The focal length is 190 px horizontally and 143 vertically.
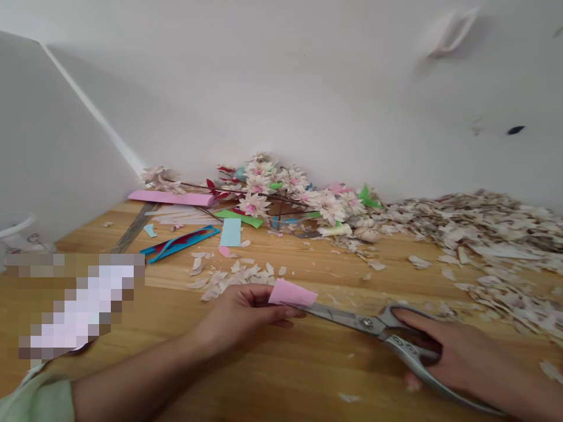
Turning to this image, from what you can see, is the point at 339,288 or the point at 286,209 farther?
the point at 286,209

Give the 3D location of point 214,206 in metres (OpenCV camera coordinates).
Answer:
(-0.182, -0.016, 0.483)

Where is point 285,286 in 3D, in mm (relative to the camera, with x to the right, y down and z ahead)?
(3, 108, 205)

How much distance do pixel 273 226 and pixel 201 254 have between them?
0.172 metres

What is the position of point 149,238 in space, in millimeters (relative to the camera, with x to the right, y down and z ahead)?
(-276, 78, 347)

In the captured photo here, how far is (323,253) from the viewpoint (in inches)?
15.10

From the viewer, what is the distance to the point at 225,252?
0.344m

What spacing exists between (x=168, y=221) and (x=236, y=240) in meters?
0.179

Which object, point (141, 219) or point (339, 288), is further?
point (141, 219)

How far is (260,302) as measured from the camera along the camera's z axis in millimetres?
222

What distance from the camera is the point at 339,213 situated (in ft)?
1.300

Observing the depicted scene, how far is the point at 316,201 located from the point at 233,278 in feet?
0.798

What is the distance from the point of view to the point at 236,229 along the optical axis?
0.410m

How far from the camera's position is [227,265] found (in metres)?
0.320

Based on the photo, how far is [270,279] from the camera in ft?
0.991

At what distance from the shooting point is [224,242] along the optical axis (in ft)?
1.215

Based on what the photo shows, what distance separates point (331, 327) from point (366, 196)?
371 millimetres

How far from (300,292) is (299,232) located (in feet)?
0.779

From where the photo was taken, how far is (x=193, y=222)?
16.13 inches

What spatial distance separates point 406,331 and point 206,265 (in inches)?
11.18
